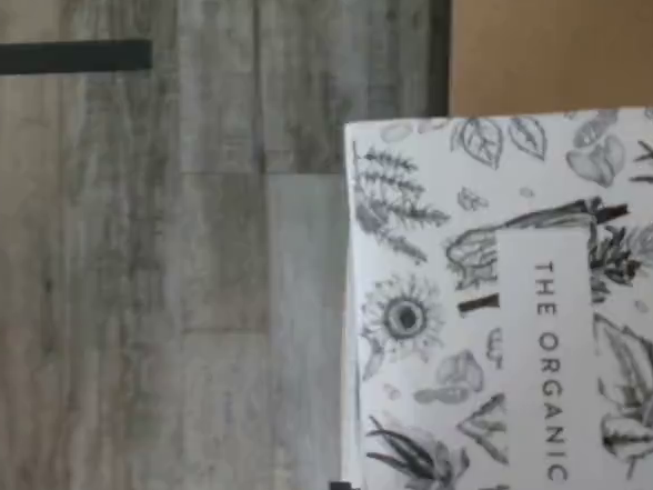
Determine whether the spot at [150, 178] is positioned at a distance of less than 25 cm from the camera.
no
Let me know the depth of the spot at [307, 261]. Report lengths in centimeters.
around 40.9 cm
How much distance lies between the spot at [340, 172] and the spot at [72, 208], point to point? Report lengths in centimeters.
around 16.4 cm
In the actual world, the spot at [150, 178] is how far from the spot at [229, 471]? Report lengths in centimeters.
around 18.5 cm
How far does the spot at [72, 208] lie from the point of view of this shot? Report lengths in centimeters.
around 41.0 cm
What is the direct line distance between the spot at [307, 261] and the spot at [99, 361]? Report lengths in centimeters.
around 14.1 cm
depth of the spot at [99, 361]
Report lengths in centimeters.
around 41.1 cm
